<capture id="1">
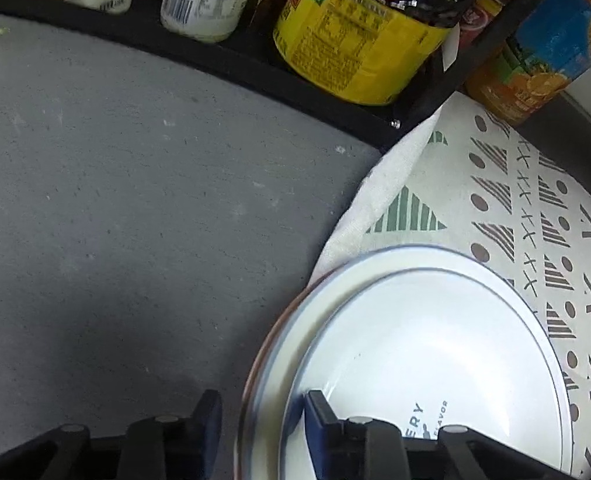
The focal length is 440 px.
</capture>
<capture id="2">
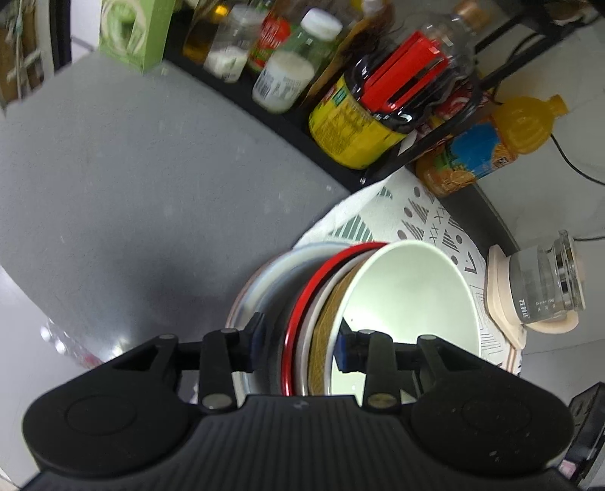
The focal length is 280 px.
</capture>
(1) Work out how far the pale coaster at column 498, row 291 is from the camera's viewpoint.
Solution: 16.6 inches
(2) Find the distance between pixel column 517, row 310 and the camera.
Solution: 15.4 inches
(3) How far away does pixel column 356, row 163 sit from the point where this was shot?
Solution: 11.9 inches
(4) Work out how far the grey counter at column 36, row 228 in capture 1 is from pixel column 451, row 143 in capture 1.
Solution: 11.7 inches
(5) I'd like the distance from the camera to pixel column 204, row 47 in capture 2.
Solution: 10.0 inches
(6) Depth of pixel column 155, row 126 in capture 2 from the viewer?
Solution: 9.4 inches
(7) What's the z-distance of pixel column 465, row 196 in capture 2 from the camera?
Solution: 17.7 inches
